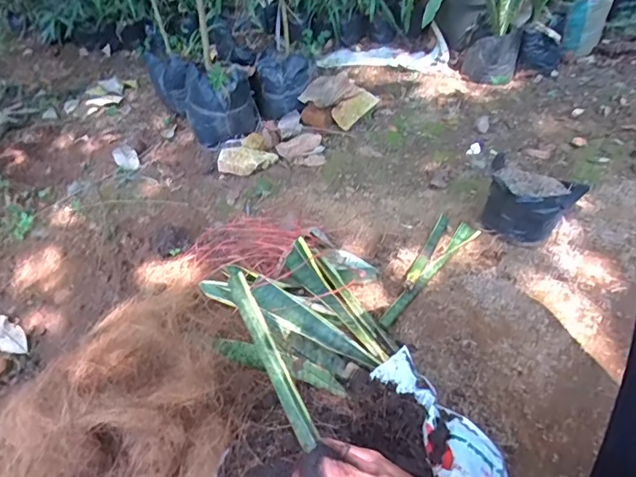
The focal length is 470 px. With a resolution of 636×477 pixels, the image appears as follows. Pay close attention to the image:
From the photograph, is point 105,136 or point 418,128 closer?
point 418,128

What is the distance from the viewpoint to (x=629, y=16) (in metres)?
1.404

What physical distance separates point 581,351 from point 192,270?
71.1 centimetres

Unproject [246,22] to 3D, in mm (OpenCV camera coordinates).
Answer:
(-218, -662, 1454)

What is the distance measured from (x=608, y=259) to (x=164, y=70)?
117.1 cm

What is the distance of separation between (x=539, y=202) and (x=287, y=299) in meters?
0.467

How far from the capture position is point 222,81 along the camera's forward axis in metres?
1.192

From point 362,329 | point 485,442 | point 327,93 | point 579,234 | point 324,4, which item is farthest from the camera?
point 324,4

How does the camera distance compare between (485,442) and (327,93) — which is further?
(327,93)

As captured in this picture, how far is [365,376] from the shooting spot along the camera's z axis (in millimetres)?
723

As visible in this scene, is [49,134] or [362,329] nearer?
[362,329]

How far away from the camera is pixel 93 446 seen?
1.884 ft

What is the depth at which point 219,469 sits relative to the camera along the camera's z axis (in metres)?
0.609

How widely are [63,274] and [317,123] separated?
0.703 meters

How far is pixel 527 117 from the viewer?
1211 millimetres

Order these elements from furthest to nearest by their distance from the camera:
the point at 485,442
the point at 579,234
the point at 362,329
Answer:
the point at 579,234 > the point at 362,329 > the point at 485,442

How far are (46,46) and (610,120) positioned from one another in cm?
205.7

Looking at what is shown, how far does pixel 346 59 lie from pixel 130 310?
1137 mm

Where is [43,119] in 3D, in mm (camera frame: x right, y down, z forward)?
(-860, -374, 1483)

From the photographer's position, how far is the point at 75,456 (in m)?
0.561

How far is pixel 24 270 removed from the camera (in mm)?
1049

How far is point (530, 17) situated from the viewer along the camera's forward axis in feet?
4.108

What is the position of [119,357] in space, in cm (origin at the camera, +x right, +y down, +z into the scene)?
(-26.3, 15.7, 62.6)
